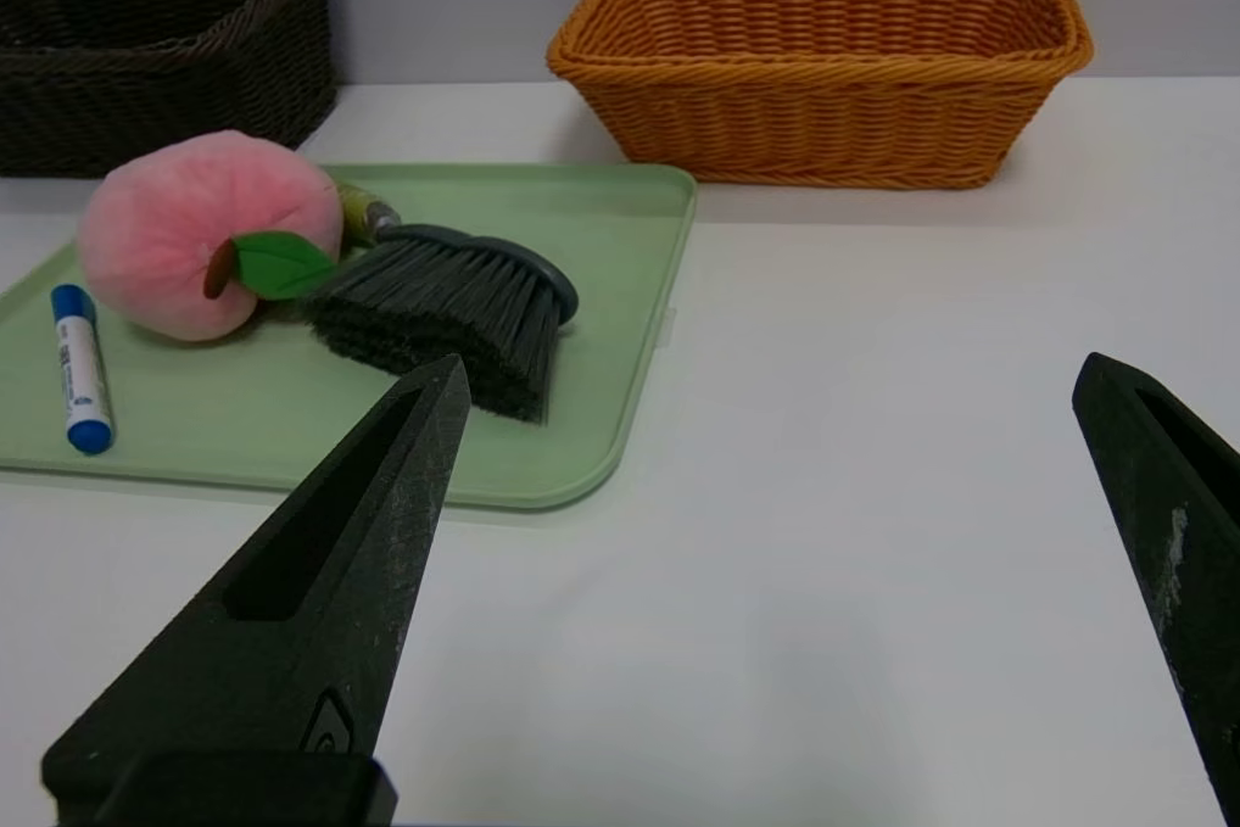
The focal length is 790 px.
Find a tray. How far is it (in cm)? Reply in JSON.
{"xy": [598, 374], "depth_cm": 37.3}
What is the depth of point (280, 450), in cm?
35.4
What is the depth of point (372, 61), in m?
0.64
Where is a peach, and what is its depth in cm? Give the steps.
Location: (207, 233)
Endpoints: (100, 301), (304, 160)
Size in pixels = sqrt((304 - 100)^2 + (301 - 160)^2) = 248 px
Real size: about 11.8 cm
Depth = focal length * real size / size in pixels = 790 * 11.8 / 248 = 37.6 cm
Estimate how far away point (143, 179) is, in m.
0.37
